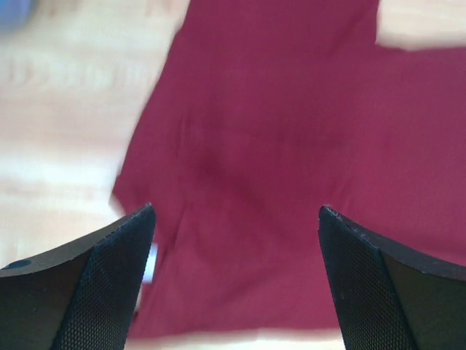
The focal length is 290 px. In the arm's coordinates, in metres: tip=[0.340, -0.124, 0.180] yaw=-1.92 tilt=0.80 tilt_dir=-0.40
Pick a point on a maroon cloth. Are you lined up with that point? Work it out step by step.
Maroon cloth: pixel (279, 116)
Spot straight below the gripper: (228, 186)
Error right in the picture ~ 0.055 m
Error up in the picture ~ 0.077 m
Picture right, in the arm's axes = (cos(yaw), sin(yaw)) = (cos(-1.92), sin(-1.92)) = (-0.342, -0.940)
Picture up, in the arm's axes = (-sin(yaw), cos(yaw)) = (0.940, -0.342)
Move = error right * picture right + error up * picture up = 0.055 * (-0.342, -0.940) + 0.077 * (0.940, -0.342) = (0.054, -0.078) m
New position = tip + move = (0.340, -0.124) + (0.054, -0.078) = (0.394, -0.202) m
Length of the move = sqrt(0.054**2 + (-0.078)**2) = 0.095 m
Lined up (within 0.02 m)? 0.095 >= 0.02, so no
